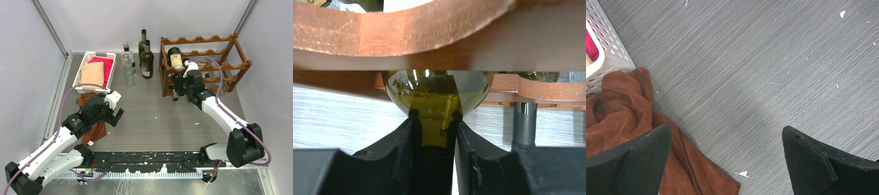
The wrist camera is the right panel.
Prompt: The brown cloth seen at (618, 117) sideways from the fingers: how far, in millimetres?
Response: About 140 mm left.

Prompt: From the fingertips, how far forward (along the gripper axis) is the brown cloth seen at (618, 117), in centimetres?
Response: The brown cloth seen at (618, 117): 6 cm.

